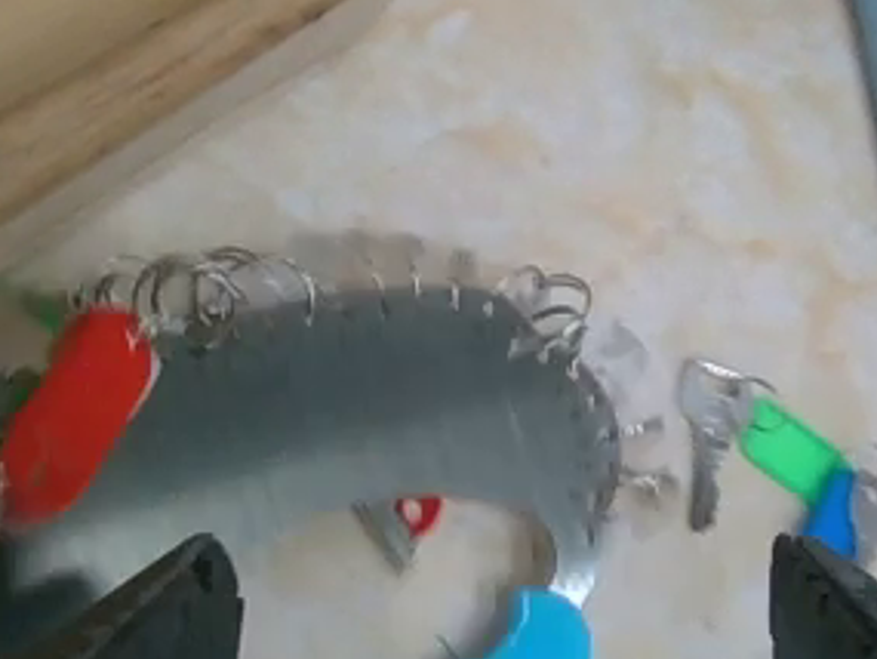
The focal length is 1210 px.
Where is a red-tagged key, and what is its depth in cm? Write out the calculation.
Pixel: (90, 395)
Edges: (12, 523), (132, 315)
Span in pixels = √((132 - 12)² + (523 - 315)²) = 240 px
True span ≈ 5.0 cm
Depth = focal length × true span / span in pixels = 1210 × 5.0 / 240 = 25.2 cm
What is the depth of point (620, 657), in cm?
32.5
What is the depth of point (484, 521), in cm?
31.5
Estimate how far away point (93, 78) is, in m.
0.23
